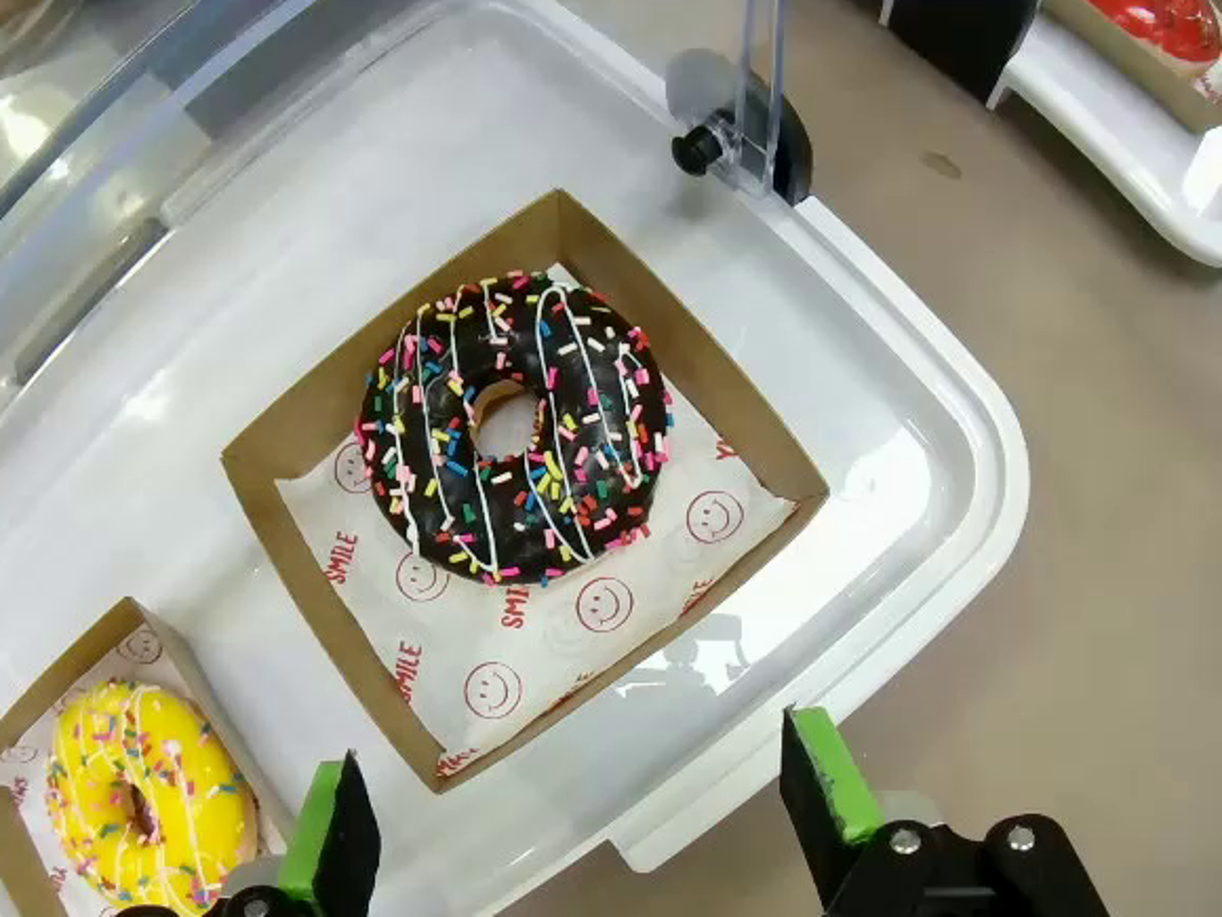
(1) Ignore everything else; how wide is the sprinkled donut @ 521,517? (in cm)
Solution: 9.0
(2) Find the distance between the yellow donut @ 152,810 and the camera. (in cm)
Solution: 21.8
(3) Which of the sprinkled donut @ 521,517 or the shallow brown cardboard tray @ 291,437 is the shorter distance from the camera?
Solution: sprinkled donut
